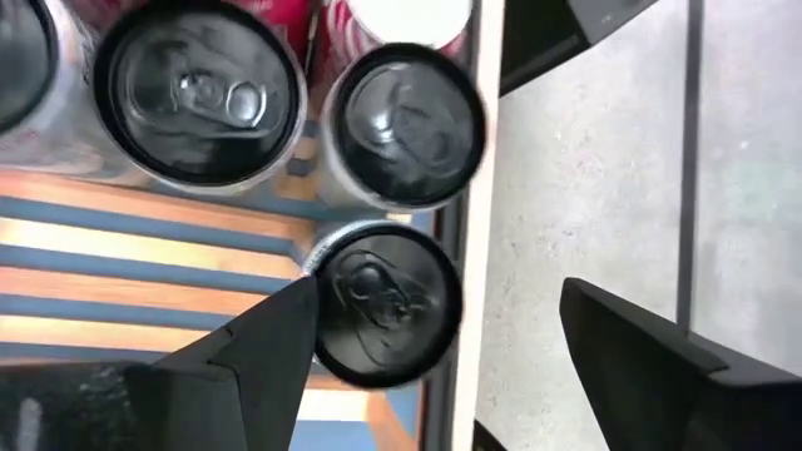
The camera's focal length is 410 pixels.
If you cut the photo in half but wanted to keep the silver can at x=54, y=138, which half would you throw away, right or left?
A. right
B. left
A.
Splitting the image with a vertical line between the black-topped can at x=402, y=114 and the silver can at x=54, y=138, is the black-topped can at x=402, y=114 in the left or right part?
A. right
B. left
A.
